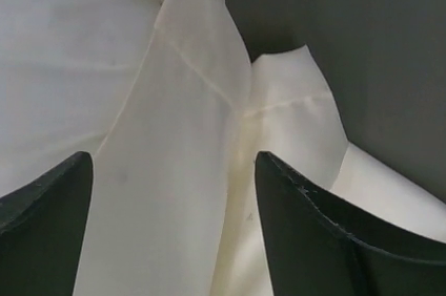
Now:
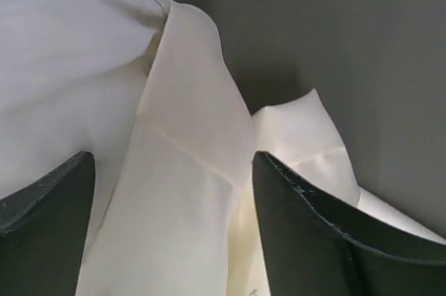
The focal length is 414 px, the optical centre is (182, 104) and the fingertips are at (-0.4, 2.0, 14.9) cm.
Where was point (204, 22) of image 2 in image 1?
out of view
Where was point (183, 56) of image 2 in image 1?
out of view
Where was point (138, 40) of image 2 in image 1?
out of view
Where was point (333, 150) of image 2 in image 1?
[321, 94]
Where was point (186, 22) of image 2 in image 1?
out of view
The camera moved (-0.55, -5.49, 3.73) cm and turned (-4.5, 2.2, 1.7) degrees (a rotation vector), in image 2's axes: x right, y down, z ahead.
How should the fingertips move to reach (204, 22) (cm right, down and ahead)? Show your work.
In image 1: out of view, so can't triangulate
Depth ≈ 17.9 cm
Right of the camera = (x − centre x) × depth / focal length = (204 − 182) × 17.9 / 414 = 1.0 cm
Down from the camera = (y − centre y) × depth / focal length = (22 − 104) × 17.9 / 414 = -3.5 cm
Offset = (right, down, depth) − fingertips = (1.0, -3.5, 17.9) − (-0.4, 2.0, 14.9) = (1.4, -5.5, 3.0) cm
Between the fingers? no
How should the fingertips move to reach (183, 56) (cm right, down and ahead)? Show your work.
In image 1: out of view, so can't triangulate
Depth ≈ 16.8 cm
Right of the camera = (x − centre x) × depth / focal length = (183 − 182) × 16.8 / 414 = 0.0 cm
Down from the camera = (y − centre y) × depth / focal length = (56 − 104) × 16.8 / 414 = -1.9 cm
Offset = (right, down, depth) − fingertips = (0.0, -1.9, 16.8) − (-0.4, 2.0, 14.9) = (0.4, -3.9, 1.9) cm
Between the fingers? no
